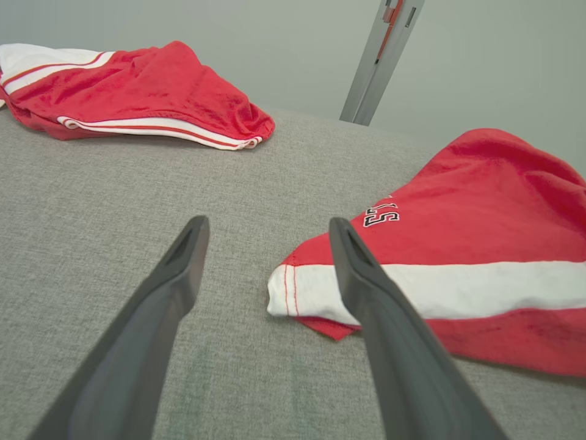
Operator: Is the surface at (42,327) nearer to the point the photo was taken from than the surface at (163,62)? True or false?
Robot: true
Operator: 34 centimetres: is the surface at (30,18) farther than that from the camera? True or false?
Robot: true
Operator: Depth estimate for the surface at (221,49), please. I need it in centimetres. Leave out the unit.
Robot: 61
Operator: If you measured from the camera, would the surface at (550,348) or the surface at (142,135) be closer?
Robot: surface at (550,348)
Operator: For this image, determine the depth of the surface at (395,49). I need it in centimetres. Leave out the unit.
Robot: 62
